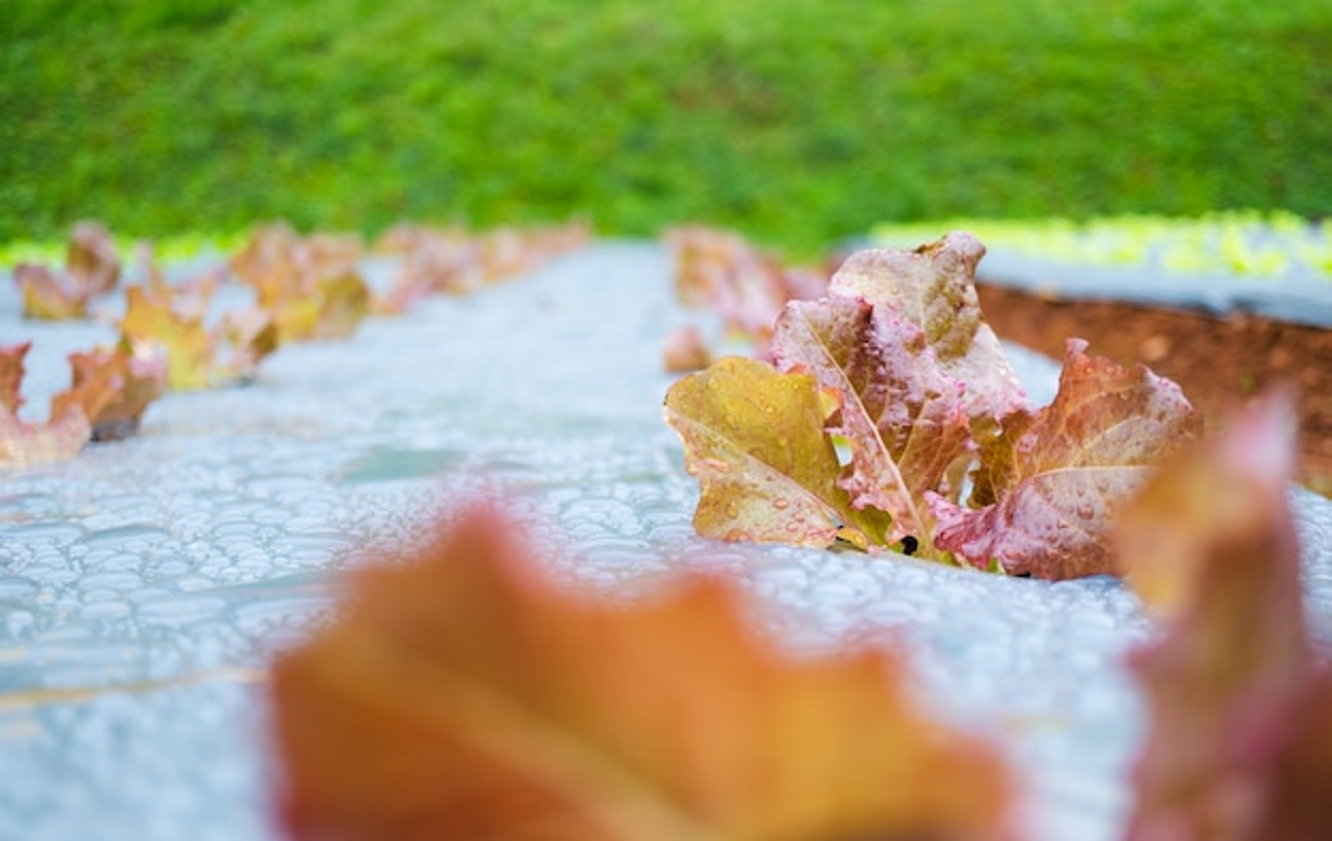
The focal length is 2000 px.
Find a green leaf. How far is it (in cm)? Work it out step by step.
Position in the image: (764, 458)
Edge pixels: (694, 375), (862, 548)
Apparent size = √((862 - 694)² + (548 - 375)²) = 241 px
Real size ≈ 6.8 cm
Depth = focal length · real size / apparent size = 2000 · 6.8 / 241 = 56.4 cm
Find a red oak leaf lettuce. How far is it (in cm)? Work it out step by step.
Position in the image: (950, 424)
Edge pixels: (677, 386), (1141, 480)
Apparent size = √((1141 - 677)² + (480 - 386)²) = 473 px
Real size ≈ 13.4 cm
Depth = focal length · real size / apparent size = 2000 · 13.4 / 473 = 56.7 cm
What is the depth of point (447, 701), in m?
0.32
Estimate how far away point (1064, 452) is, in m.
0.54
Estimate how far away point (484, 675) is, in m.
0.32
